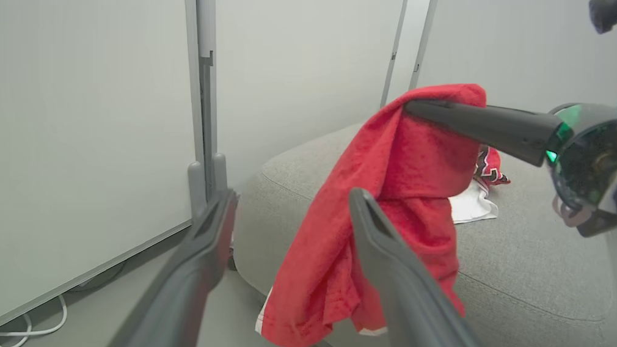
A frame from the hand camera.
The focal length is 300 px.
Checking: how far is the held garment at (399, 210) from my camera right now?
About 7.6 inches
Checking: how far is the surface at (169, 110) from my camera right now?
About 25.4 inches
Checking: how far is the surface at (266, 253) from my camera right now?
About 20.3 inches
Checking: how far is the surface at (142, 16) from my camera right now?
About 21.1 inches
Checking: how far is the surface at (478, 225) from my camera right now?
About 15.5 inches
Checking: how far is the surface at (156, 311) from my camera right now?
About 2.5 inches
